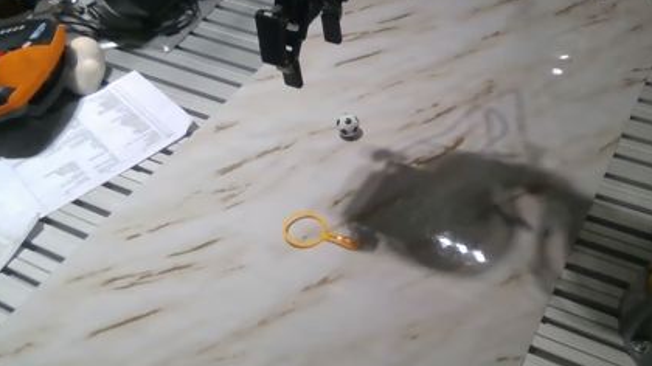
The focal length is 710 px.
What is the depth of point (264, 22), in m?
0.733
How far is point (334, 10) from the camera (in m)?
0.822
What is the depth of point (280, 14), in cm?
74.2
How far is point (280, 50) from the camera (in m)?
0.748
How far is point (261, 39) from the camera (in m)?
0.749
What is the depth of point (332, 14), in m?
0.837
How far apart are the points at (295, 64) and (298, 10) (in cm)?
5.9
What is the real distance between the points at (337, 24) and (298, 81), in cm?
9.3
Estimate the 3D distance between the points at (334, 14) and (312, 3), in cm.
7.4
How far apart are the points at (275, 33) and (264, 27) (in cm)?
1.4
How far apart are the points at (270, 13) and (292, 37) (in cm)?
4.5
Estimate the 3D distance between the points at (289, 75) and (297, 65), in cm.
1.4
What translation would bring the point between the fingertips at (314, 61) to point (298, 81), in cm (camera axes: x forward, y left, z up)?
-3.8, 1.3, -3.1
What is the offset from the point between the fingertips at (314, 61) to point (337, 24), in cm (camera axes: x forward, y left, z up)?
0.1, -2.7, 4.4
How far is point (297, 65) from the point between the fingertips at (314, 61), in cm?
5.6
